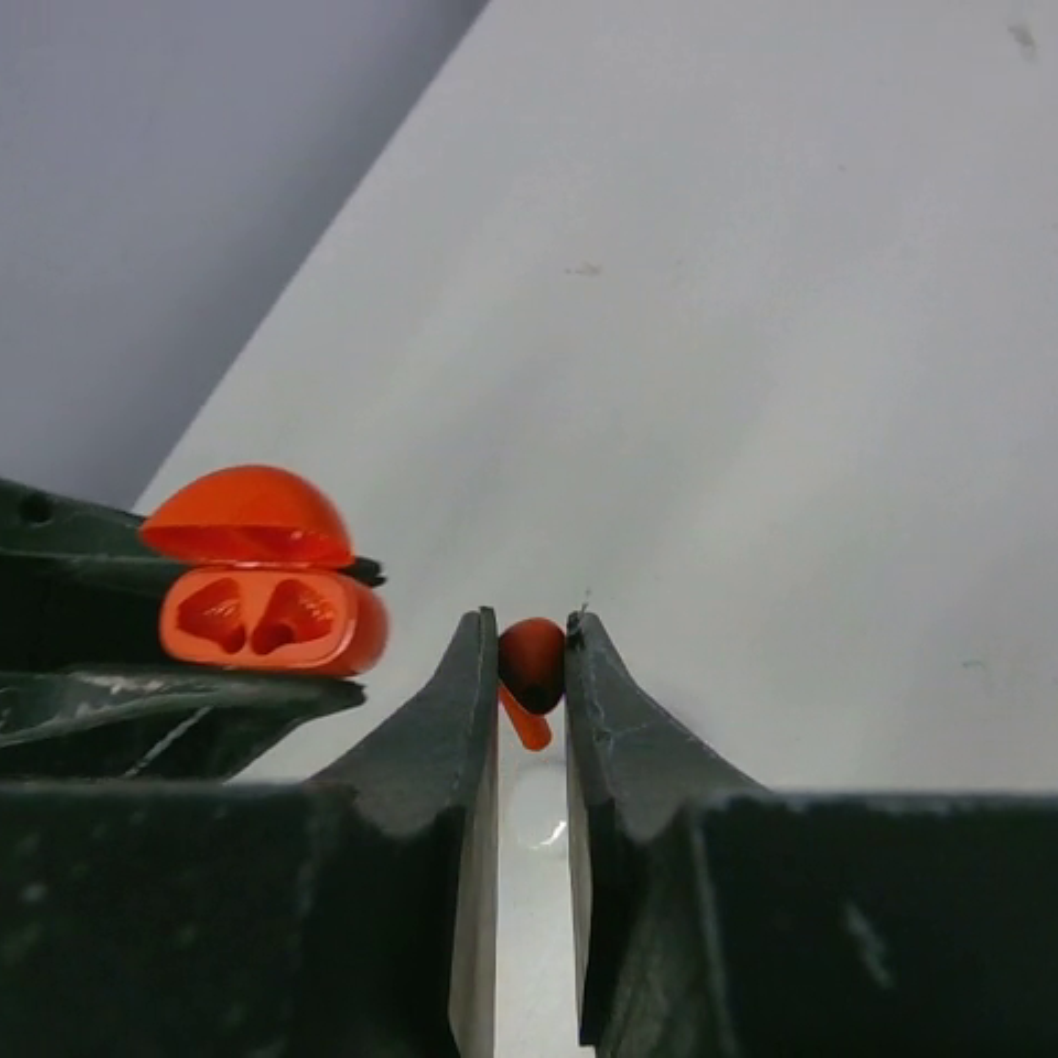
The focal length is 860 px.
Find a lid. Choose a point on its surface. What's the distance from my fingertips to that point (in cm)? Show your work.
Where the fingertips would meet: pixel (538, 629), depth ≈ 14.9 cm
Lid: pixel (263, 516), depth ≈ 16.8 cm
Forward = object depth - fingertip depth = 16.8 - 14.9 = 1.9 cm
Right of the fingertips ≈ -5.4 cm
Down from the fingertips ≈ -2.0 cm
Total distance = sqrt(forward^2 + right^2 + down^2) = sqrt(1.9^2 + (-5.4)^2 + (-2.0)^2) = 6.1 cm
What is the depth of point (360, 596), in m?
0.177
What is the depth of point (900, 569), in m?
0.435
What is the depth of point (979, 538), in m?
0.424
